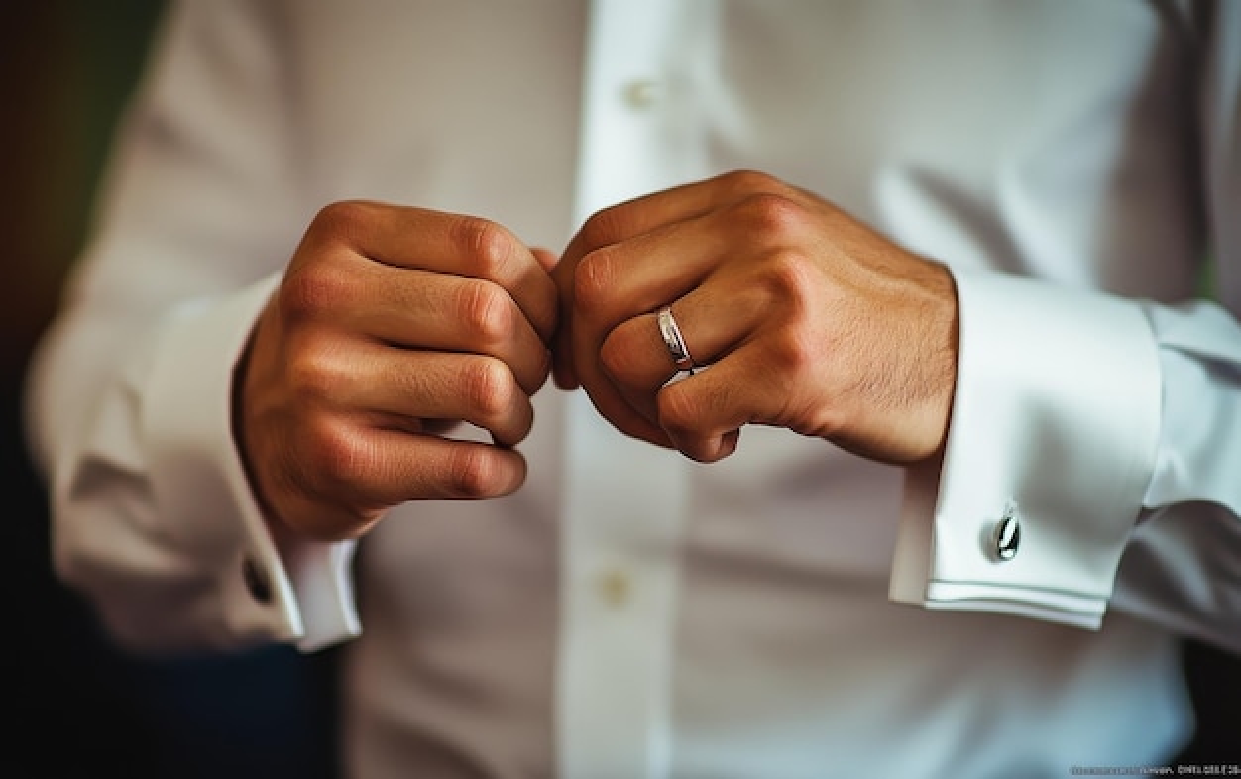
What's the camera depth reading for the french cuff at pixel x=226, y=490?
47.6 cm

